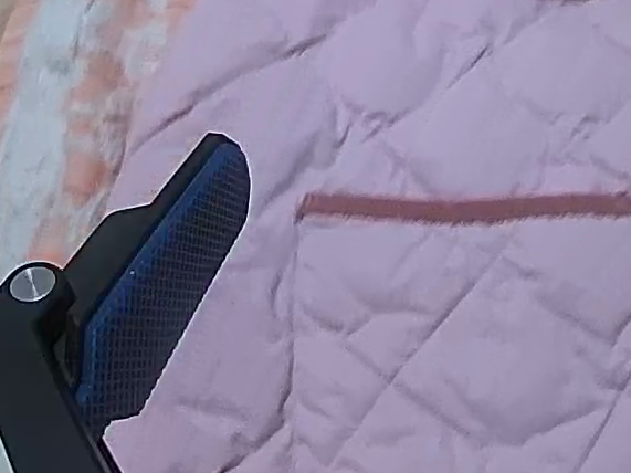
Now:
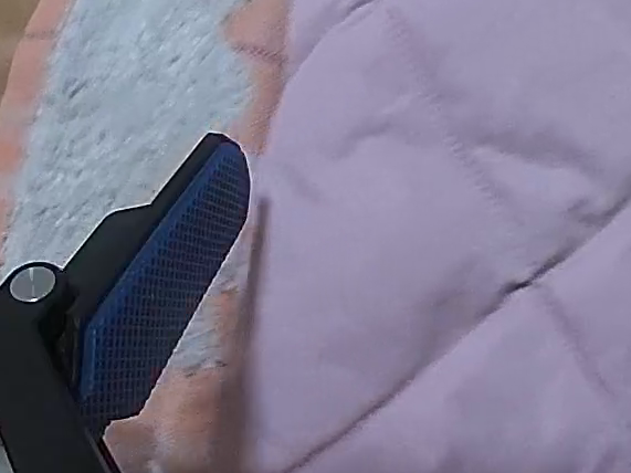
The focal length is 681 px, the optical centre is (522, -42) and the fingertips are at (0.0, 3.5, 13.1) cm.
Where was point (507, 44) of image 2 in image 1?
[191, 351]
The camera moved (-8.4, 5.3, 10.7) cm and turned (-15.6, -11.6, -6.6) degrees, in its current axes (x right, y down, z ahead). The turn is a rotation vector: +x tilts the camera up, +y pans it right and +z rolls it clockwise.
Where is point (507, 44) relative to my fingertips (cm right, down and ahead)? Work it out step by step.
Same point in image 1: (191, 351)
Lens distortion: too large to triangulate
Depth ≈ 13.6 cm
Right of the camera = (x - centre x) * depth / focal length = (507 - 522) * 13.6 / 681 = -0.3 cm
Down from the camera = (y - centre y) * depth / focal length = (44 - (-42)) * 13.6 / 681 = 1.7 cm
Offset = (right, down, depth) - fingertips = (-0.3, 1.7, 13.6) - (0.0, 3.5, 13.1) = (-0.3, -1.8, 0.5) cm
Is that point where the fingertips would close? maybe
